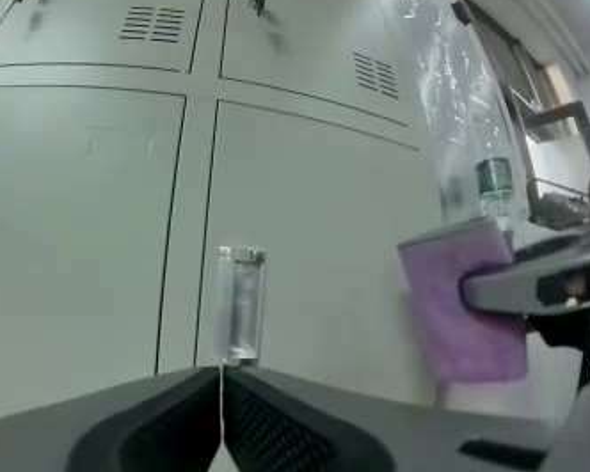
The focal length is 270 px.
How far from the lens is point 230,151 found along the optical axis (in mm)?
239

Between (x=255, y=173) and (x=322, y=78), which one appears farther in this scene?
(x=322, y=78)

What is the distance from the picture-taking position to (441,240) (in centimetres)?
20.6

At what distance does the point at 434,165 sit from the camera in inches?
14.14

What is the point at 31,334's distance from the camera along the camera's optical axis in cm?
14.1

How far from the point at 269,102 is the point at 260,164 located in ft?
0.247

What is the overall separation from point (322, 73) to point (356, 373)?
0.337m

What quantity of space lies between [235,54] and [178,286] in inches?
10.14

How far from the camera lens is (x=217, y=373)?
0.327ft

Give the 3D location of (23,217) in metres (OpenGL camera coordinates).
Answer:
(-0.223, 0.016, -0.150)

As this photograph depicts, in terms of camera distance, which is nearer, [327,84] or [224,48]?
[224,48]

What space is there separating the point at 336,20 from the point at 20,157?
1.449 ft

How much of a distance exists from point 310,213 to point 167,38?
0.248 meters

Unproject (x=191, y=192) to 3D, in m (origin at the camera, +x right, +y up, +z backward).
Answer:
(-0.089, 0.039, -0.217)

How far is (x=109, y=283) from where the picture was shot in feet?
0.581

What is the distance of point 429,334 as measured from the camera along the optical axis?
0.217m

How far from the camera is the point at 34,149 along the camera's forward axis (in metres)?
0.159

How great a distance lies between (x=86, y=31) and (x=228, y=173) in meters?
0.240

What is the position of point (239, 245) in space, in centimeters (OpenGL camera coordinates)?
(-4.8, -0.9, -22.9)

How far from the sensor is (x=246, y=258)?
0.755 feet

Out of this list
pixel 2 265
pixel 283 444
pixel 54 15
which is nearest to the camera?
pixel 283 444

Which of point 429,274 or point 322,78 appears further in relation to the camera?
point 322,78

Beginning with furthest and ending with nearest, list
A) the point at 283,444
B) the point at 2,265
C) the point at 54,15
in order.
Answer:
the point at 54,15 > the point at 2,265 > the point at 283,444
